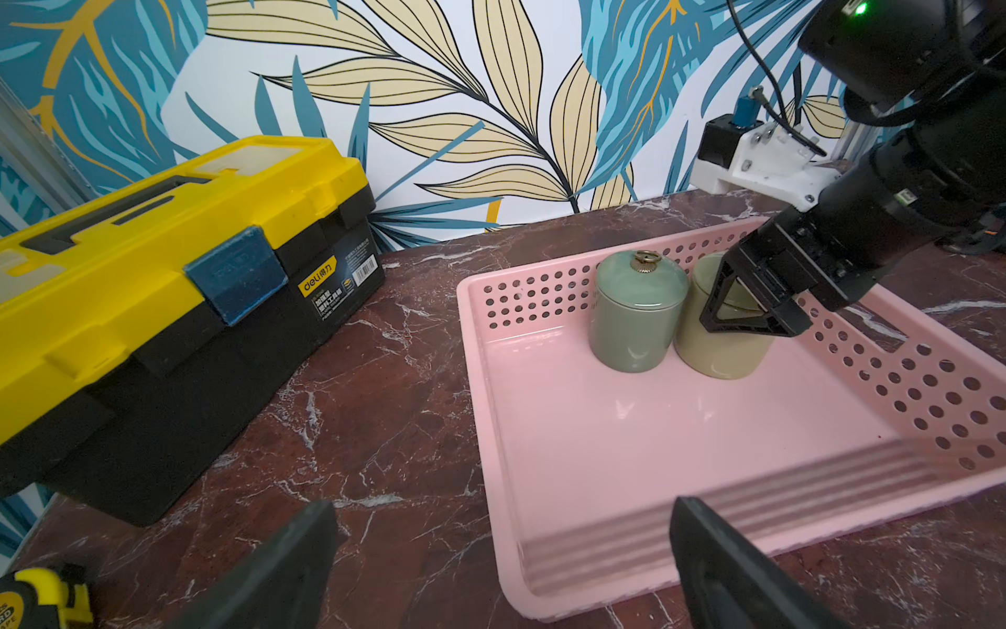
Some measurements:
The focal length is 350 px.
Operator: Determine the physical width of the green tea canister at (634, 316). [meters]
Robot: 0.072 m
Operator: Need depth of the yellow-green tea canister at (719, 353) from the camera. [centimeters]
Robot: 31.6 cm
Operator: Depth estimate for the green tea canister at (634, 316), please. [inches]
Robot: 11.8 in
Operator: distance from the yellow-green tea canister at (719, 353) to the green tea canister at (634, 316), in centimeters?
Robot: 8.9 cm
